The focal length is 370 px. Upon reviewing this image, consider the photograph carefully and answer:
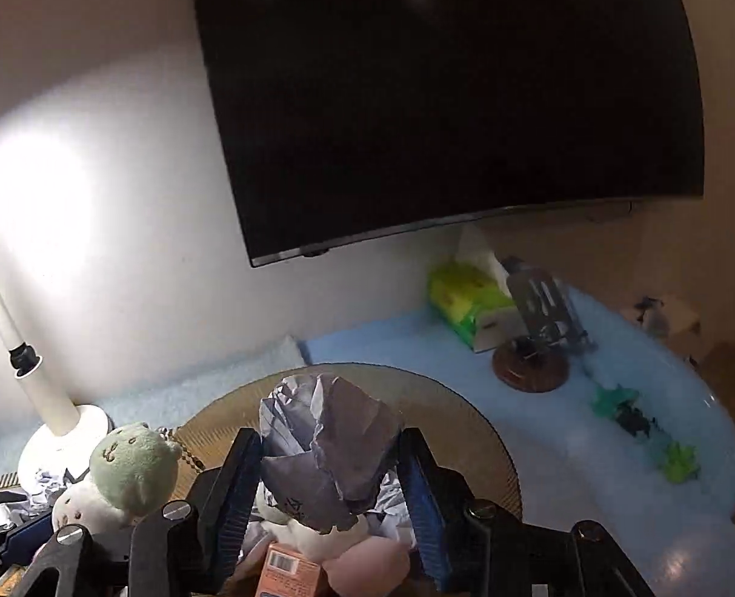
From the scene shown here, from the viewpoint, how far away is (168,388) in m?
0.419

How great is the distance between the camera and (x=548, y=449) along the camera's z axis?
29.4cm

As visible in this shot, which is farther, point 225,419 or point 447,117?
point 447,117

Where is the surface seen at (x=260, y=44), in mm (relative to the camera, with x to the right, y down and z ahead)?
(-79, -212, 246)

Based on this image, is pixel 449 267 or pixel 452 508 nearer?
pixel 452 508

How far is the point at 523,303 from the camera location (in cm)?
36.0

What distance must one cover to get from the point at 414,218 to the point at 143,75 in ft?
1.068

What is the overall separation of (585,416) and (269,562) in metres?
0.318

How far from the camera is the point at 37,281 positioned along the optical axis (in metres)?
0.321

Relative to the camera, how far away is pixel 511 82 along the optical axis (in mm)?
328

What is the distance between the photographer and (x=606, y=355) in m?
0.342

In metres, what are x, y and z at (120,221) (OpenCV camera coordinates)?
(-0.270, -0.095, 0.346)

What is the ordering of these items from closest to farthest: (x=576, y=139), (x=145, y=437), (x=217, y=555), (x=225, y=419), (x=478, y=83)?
(x=217, y=555)
(x=145, y=437)
(x=225, y=419)
(x=478, y=83)
(x=576, y=139)

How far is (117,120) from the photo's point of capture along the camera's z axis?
300 mm

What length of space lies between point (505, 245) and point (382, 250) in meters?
0.196

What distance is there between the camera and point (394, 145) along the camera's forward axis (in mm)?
320

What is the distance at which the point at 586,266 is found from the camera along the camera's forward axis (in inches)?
24.46

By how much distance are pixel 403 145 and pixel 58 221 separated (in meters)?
0.381

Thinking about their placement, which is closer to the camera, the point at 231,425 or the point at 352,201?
the point at 231,425

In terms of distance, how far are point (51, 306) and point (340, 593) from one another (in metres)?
0.448

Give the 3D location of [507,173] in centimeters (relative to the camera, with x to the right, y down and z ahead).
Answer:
(15.4, -13.8, 37.3)

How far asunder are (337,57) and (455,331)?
0.349 m

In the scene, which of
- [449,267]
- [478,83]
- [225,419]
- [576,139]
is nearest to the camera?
[225,419]
